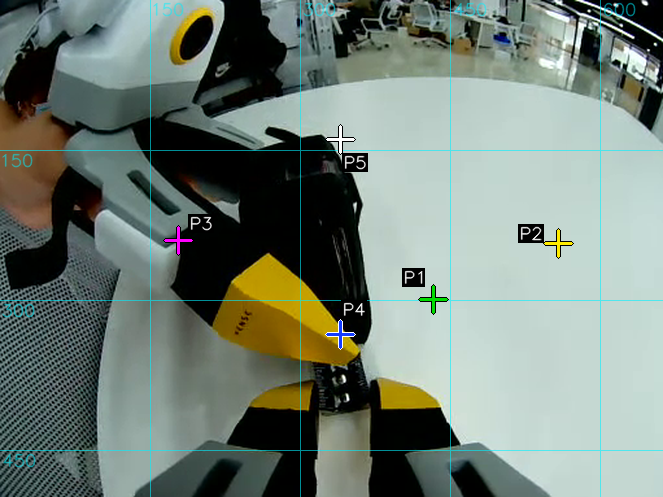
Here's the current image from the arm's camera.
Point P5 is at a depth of 26.6 cm.
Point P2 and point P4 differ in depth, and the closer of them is point P4.
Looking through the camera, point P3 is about 8.1 cm away.
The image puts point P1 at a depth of 14.6 cm.
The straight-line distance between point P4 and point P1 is 7.3 cm.
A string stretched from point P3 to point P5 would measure 22.3 cm.
